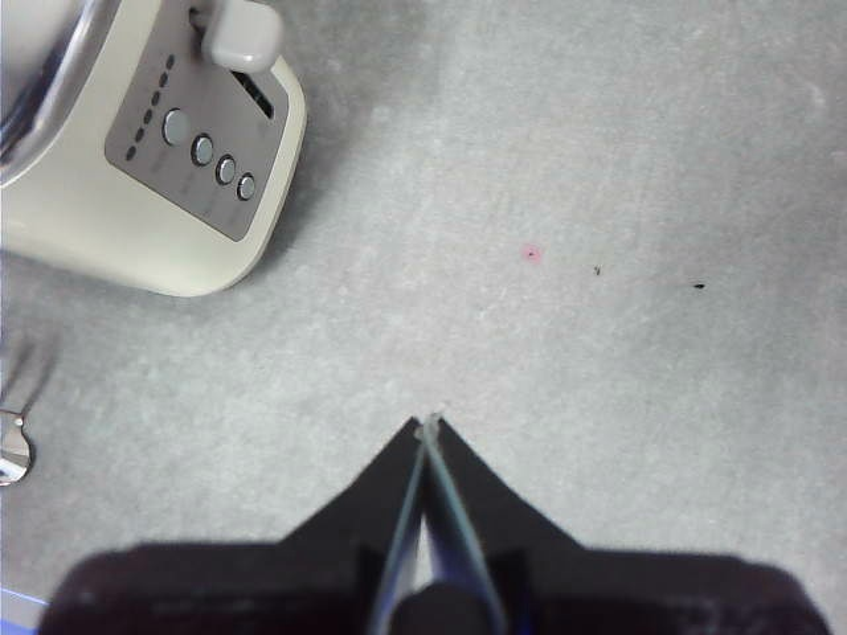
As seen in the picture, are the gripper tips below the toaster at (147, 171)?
yes

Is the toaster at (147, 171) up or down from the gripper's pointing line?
up

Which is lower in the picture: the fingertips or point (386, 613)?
point (386, 613)

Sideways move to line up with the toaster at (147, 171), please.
left 109 mm

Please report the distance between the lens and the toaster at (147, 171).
229 mm

